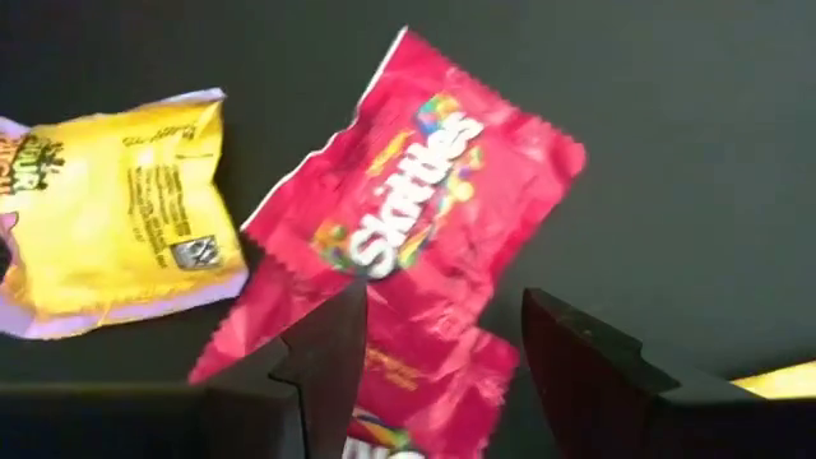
How much left-right adjustment before the fingers are lined up with the yellow Sour Patch packet near 117,231? In centimeters, please.
Answer: Left by 9.7 cm
Along the viewing direction, how far away is the yellow Sour Patch packet near 117,231? In centimeters, please.
Answer: 12.0 cm
